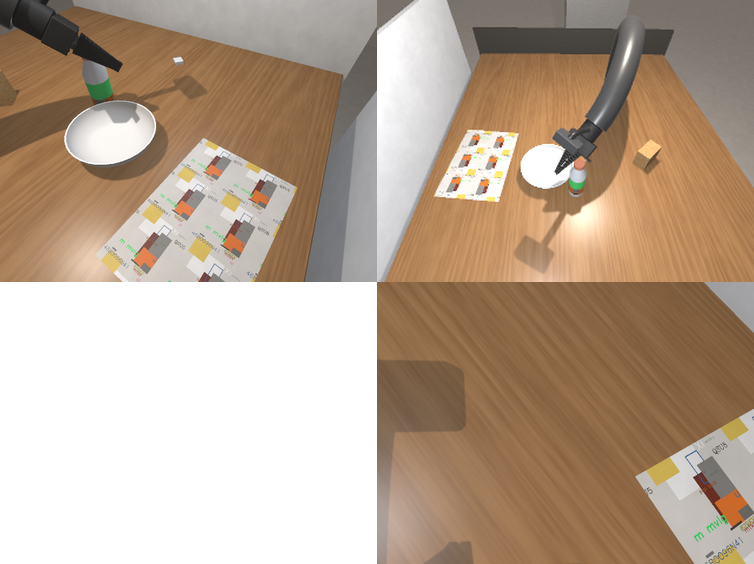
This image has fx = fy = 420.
(1) Which one is less deep in the scene, the point at 489,562 or the point at 663,463? Answer in JSON.
Solution: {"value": "point at 489,562"}
(2) depth of the point at 715,339
Answer in centimetres. Round it. Answer in JSON.
Solution: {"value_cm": 45}
(3) Which is closer to where the photo was taken from, the point at 602,494 or the point at 490,287? Answer in JSON.
Solution: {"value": "point at 602,494"}
(4) Using depth, how far is the point at 677,506 from the point at 490,287, in centimetres? Round it. Answer in JSON.
Solution: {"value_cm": 25}
(5) depth from camera for the point at 419,325
Answer in centimetres. Round it. Answer in JSON.
Solution: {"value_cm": 34}
(6) I'd like the distance from the camera to the point at 677,506. Answer in centimetres. Round it. Answer in JSON.
Solution: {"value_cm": 34}
